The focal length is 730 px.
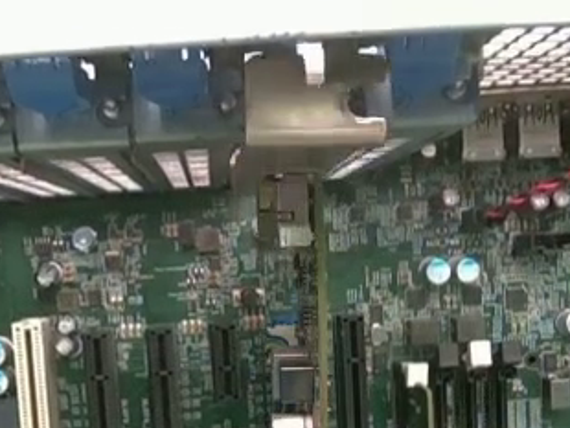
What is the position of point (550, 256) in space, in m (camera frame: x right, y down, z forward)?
(0.088, 0.015, 0.246)

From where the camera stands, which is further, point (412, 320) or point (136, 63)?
point (412, 320)

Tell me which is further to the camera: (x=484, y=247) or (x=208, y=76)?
(x=484, y=247)

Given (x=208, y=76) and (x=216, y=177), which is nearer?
(x=208, y=76)

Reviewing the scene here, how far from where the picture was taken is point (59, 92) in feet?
0.385

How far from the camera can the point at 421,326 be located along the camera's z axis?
239 millimetres

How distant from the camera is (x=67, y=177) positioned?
0.560ft

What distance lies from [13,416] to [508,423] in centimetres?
16.4

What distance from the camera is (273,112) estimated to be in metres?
0.128

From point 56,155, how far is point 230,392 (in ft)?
0.393

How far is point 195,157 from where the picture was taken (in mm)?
154

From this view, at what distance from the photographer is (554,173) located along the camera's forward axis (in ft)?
0.800

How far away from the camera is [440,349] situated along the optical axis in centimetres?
22.7

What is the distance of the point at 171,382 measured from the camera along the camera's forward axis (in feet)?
0.755

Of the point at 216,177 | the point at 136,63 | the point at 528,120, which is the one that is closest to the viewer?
the point at 136,63

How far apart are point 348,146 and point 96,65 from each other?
0.151 feet

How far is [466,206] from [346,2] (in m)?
0.163

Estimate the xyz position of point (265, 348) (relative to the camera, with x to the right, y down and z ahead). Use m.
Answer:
(-0.006, 0.044, 0.235)

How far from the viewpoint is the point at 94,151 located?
0.133m

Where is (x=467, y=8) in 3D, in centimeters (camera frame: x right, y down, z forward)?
(2.2, -2.5, 9.2)

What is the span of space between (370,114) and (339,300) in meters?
0.116

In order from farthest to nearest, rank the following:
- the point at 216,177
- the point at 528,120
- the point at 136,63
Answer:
1. the point at 528,120
2. the point at 216,177
3. the point at 136,63

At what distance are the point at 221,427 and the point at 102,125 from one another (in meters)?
0.137
